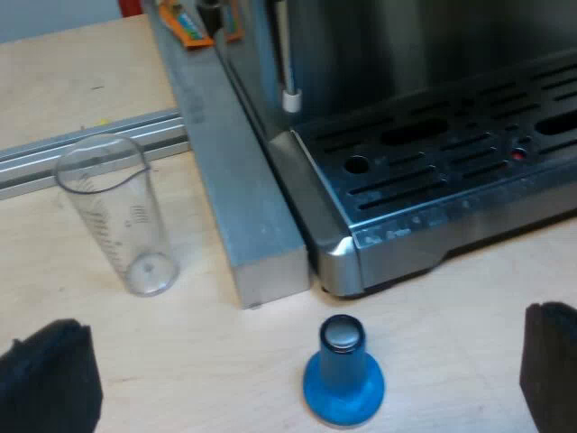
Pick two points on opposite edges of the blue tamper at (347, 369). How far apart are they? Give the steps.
True size ≈ 4.7 cm
Opposite edges: (303, 388), (374, 358)
Size in pixels = sqrt((374 - 303)^2 + (388 - 358)^2) = 77 px
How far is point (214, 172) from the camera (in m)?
0.411
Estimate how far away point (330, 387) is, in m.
0.317
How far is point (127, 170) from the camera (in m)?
0.357
